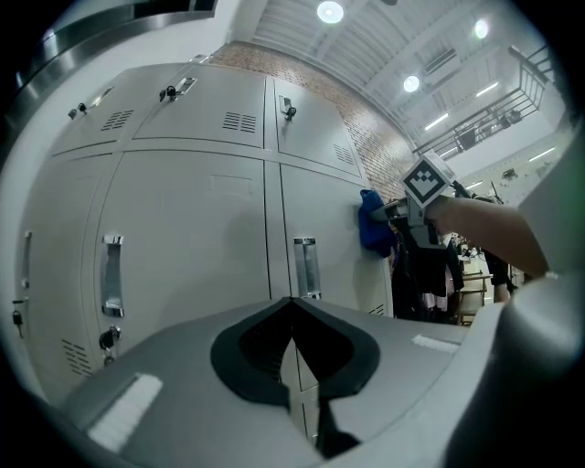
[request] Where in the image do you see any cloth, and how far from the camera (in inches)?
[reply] (373, 224), 11.8 inches
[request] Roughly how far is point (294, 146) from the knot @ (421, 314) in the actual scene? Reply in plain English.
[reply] I can't find the knot in this picture.
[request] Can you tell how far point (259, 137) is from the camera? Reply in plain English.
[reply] Point (259, 137) sits about 9.7 inches away.
